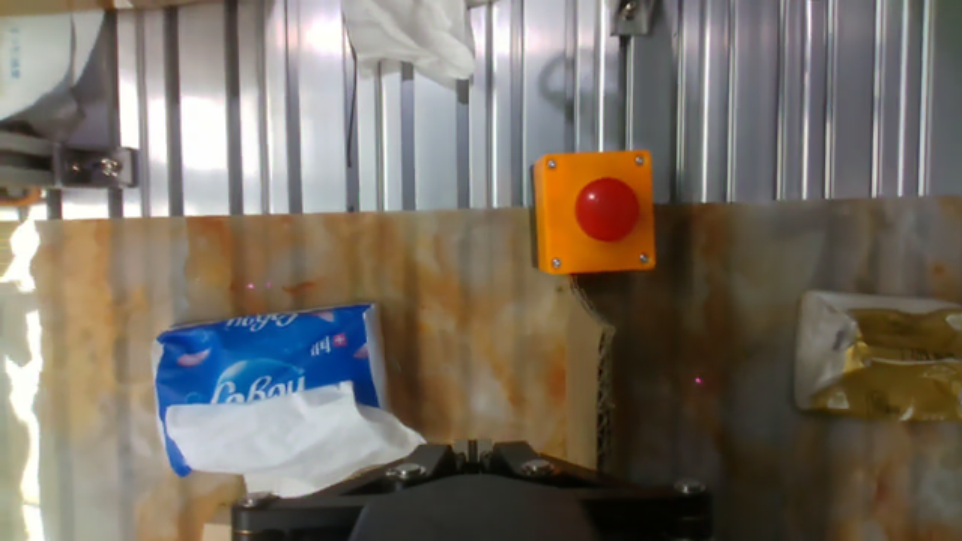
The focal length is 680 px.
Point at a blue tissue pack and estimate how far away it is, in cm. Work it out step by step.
Pixel: (256, 358)
Edge pixels: (158, 405), (382, 367)
Size in the image = √((382 − 158)² + (405 − 367)²) = 227 px
Real size ≈ 14.1 cm
Depth = focal length × real size ÷ size in the image = 680 × 14.1 ÷ 227 = 42.2 cm
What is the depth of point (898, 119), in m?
0.528
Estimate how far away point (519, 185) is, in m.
0.501
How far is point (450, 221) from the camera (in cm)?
49.4
